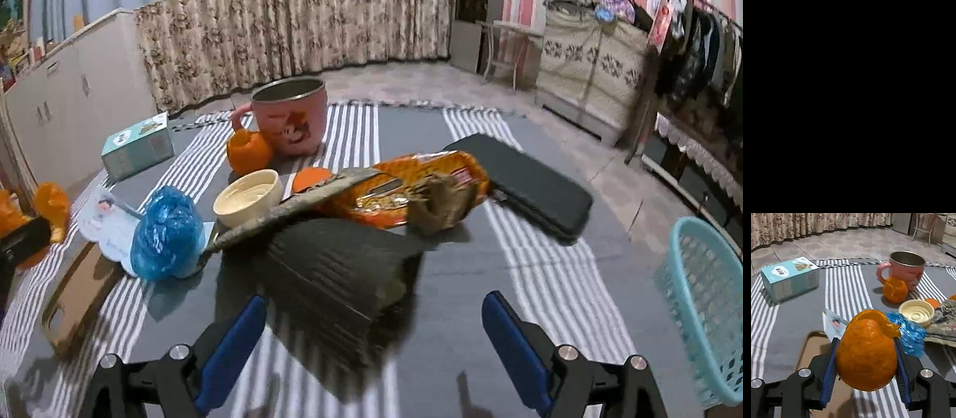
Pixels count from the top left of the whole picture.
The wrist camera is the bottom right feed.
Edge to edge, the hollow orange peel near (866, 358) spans 36mm.
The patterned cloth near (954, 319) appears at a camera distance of 236mm.
